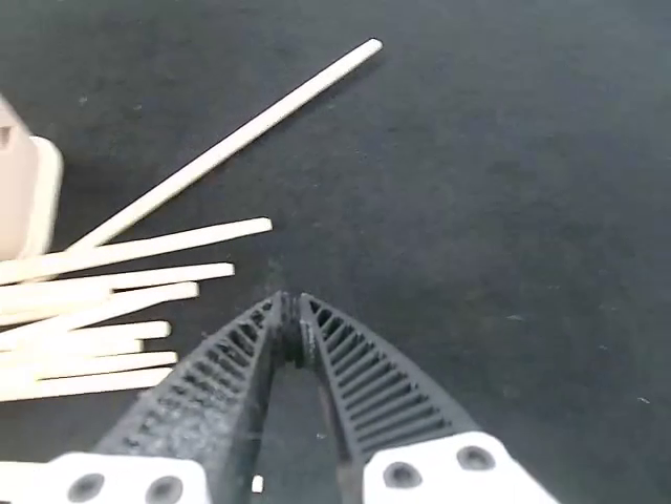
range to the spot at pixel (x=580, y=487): 147 millimeters
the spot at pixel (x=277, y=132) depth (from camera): 211 millimeters
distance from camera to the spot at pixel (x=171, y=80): 228 millimeters
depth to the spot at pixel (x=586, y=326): 168 millimeters
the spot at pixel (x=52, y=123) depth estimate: 220 millimeters
